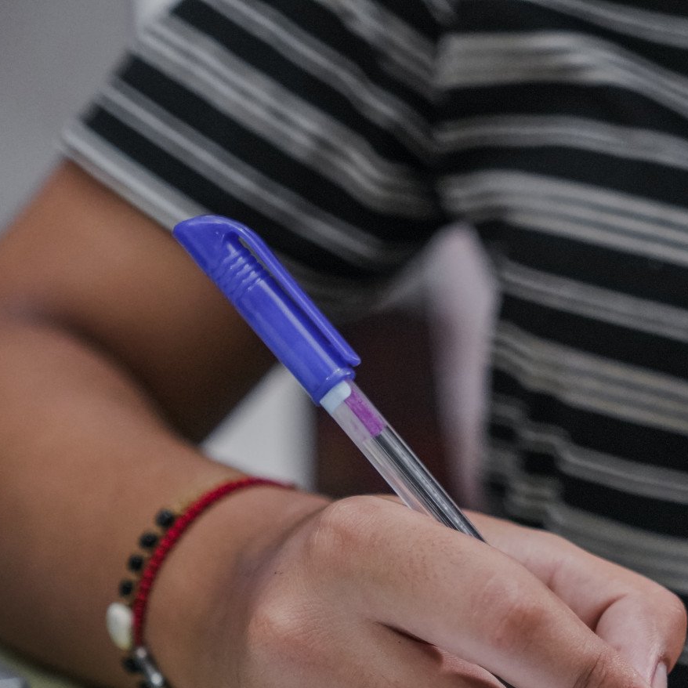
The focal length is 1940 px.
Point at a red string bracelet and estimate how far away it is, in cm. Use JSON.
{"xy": [143, 585], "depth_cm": 43.8}
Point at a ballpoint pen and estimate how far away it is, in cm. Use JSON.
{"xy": [337, 389], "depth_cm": 37.8}
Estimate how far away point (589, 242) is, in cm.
50.2
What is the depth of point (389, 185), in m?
0.56
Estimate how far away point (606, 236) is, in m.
0.50
